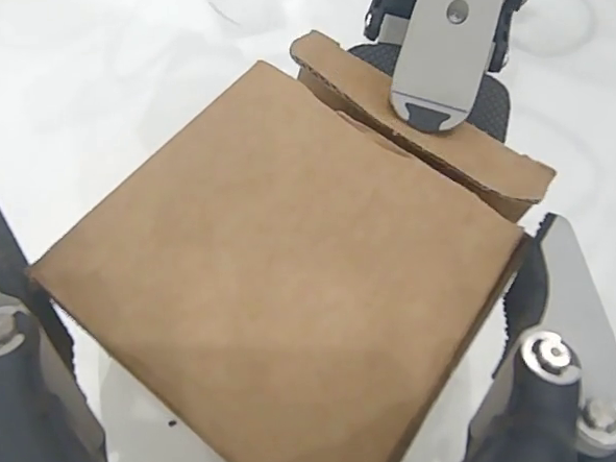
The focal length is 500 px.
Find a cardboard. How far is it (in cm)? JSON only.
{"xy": [297, 271], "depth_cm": 10.5}
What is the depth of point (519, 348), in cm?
8.4
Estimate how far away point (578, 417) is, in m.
0.077
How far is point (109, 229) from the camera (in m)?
0.107
